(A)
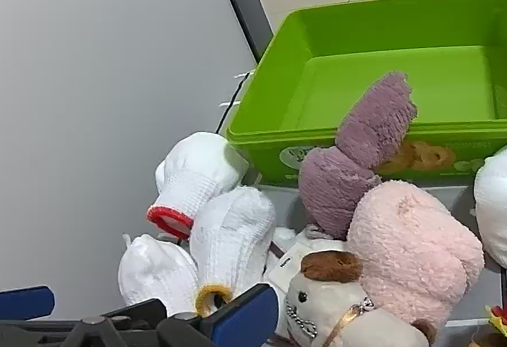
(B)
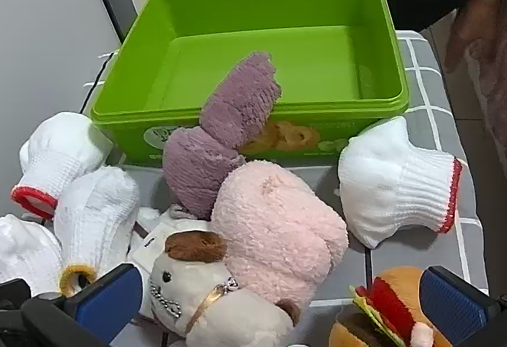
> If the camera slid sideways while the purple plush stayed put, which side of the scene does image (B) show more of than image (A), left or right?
Right.
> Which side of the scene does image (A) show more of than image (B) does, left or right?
Left.
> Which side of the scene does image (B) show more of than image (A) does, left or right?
Right.
